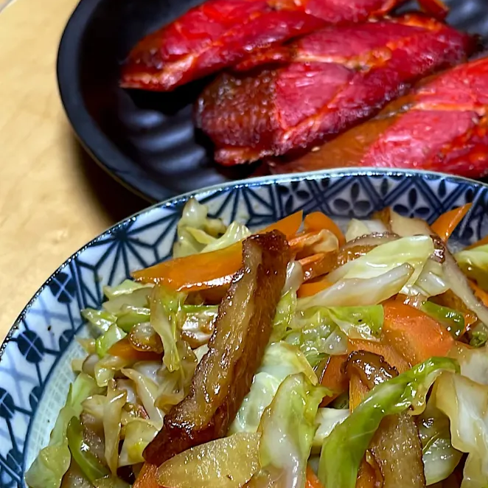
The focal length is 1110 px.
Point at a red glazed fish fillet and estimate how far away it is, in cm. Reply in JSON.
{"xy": [324, 85], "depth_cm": 44.3}
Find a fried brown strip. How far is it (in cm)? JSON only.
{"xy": [228, 350], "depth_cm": 29.0}
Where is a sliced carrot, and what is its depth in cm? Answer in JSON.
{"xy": [208, 264], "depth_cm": 33.1}
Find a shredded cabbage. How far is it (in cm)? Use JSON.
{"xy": [55, 457], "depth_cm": 30.2}
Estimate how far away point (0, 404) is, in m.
0.30
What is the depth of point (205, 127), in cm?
43.4
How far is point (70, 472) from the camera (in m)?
0.30
